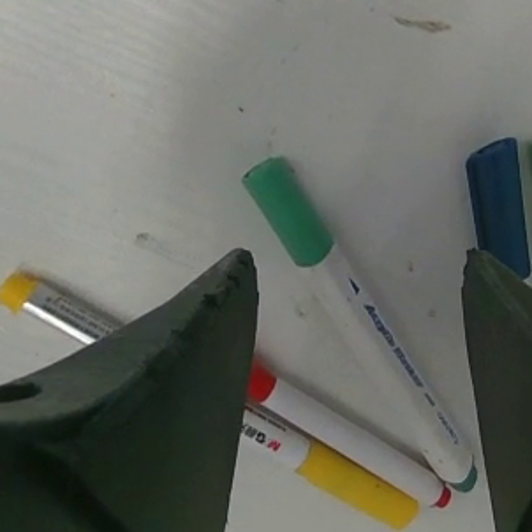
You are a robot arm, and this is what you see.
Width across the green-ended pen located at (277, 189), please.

1.3 cm.

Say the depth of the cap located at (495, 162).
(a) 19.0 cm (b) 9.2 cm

a

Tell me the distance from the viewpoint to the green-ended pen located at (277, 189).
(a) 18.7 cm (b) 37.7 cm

a

